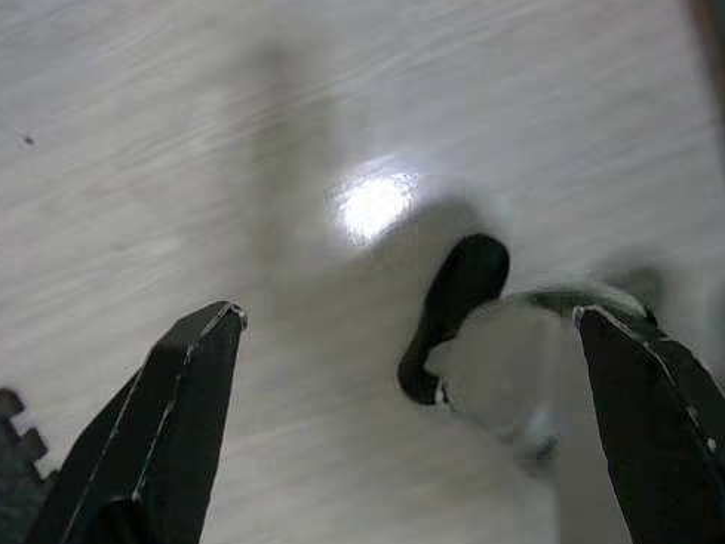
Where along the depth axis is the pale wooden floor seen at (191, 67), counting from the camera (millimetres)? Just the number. 573
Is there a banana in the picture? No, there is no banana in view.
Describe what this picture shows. A camera looks down past two dark gripper fingers at a pale, shiny floor with a black, rounded elongated shape and a pale greyish object beside it.
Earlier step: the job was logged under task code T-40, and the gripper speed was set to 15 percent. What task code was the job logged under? T-40
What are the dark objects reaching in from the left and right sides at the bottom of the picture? The gripper's two fingers
